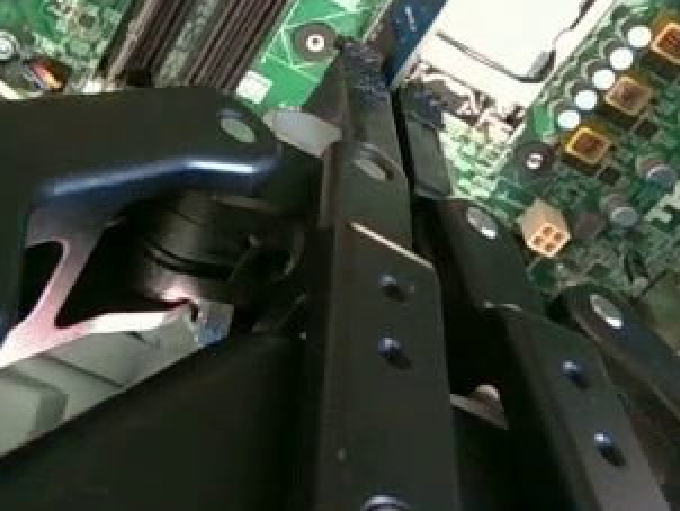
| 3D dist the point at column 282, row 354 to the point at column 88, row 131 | 3 centimeters |
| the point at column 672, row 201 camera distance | 27 centimeters |
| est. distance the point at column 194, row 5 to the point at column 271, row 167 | 13 centimeters |
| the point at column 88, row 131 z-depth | 10 centimeters |
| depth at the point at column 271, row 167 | 11 centimeters |
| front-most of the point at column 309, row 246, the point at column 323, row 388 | the point at column 323, row 388 |
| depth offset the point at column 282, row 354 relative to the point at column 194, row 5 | -14 centimeters |
